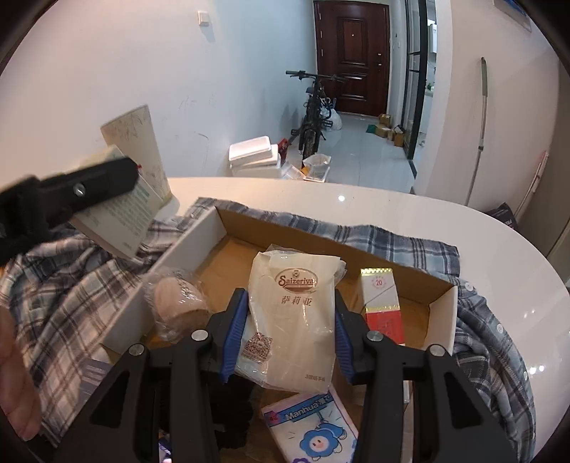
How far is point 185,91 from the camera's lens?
30.28 inches

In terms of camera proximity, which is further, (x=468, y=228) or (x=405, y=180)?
(x=405, y=180)

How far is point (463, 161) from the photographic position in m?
0.915

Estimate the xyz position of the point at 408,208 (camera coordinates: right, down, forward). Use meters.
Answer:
(0.181, -0.044, 0.282)

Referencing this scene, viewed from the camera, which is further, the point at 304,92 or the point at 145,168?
the point at 304,92

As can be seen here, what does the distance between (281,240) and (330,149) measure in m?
2.272

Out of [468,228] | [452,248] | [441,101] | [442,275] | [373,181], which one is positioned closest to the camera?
[442,275]

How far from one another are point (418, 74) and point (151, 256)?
2.489 m

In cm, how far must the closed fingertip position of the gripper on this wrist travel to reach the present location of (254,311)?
2.6

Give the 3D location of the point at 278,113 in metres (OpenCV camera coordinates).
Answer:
(-0.057, -1.187, 1.848)

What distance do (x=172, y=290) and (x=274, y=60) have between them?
2101 millimetres

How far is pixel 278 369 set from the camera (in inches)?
3.67

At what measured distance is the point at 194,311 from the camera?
0.142 meters

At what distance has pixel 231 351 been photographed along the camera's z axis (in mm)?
76

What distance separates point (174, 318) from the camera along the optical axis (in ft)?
0.447

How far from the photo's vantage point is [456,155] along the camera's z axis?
923 mm

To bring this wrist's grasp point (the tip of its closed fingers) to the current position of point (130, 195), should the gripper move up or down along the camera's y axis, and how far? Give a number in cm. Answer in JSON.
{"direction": "up", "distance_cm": 5.9}

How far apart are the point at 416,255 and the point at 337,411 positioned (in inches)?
7.36

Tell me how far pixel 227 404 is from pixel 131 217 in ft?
0.382

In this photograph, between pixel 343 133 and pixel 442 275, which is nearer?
pixel 442 275

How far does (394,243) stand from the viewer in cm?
23.3

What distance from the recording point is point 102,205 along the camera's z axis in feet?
0.258

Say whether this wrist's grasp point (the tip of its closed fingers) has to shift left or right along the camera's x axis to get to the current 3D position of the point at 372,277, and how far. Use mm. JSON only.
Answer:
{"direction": "right", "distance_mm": 55}

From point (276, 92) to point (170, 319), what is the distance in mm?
2126

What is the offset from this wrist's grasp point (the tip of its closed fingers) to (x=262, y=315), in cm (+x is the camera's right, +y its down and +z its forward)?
(-1.2, 0.3, -2.2)

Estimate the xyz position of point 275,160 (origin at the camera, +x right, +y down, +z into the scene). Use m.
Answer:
(-0.050, -0.440, 1.185)

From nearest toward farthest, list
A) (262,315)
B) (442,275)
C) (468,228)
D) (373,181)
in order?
(262,315) < (442,275) < (468,228) < (373,181)
